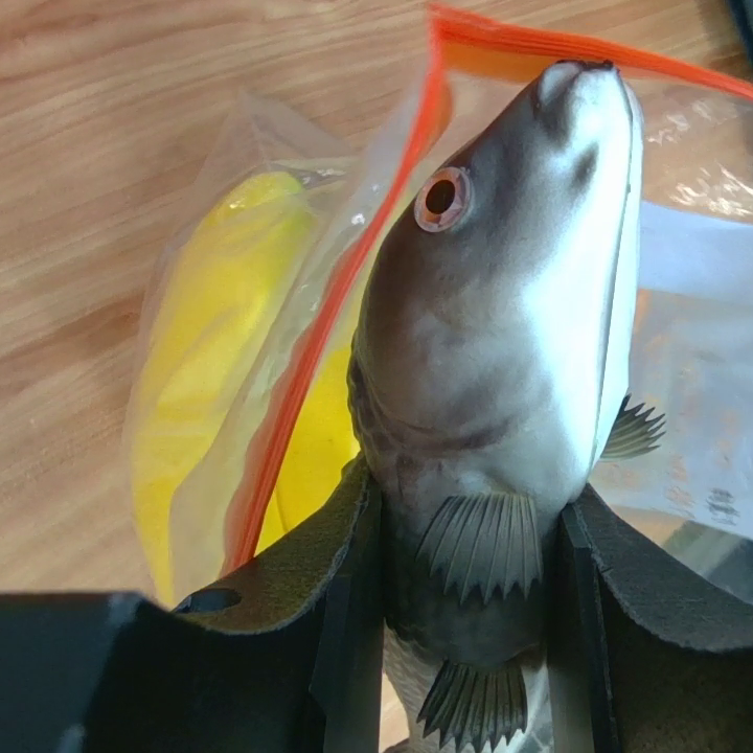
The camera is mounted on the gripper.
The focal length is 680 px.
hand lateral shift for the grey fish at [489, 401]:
0.3 cm to the right.
